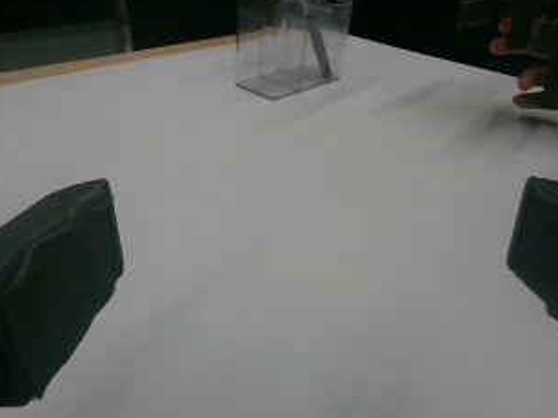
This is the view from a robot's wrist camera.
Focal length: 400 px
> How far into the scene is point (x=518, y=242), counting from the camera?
roughly 8.0 centimetres
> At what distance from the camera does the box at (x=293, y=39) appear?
roughly 38.7 centimetres
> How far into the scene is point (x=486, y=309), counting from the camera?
roughly 20.2 centimetres
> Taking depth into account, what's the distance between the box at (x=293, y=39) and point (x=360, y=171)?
roughly 16.8 centimetres
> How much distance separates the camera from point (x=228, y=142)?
roughly 32.5 centimetres
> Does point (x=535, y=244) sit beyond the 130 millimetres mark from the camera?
no
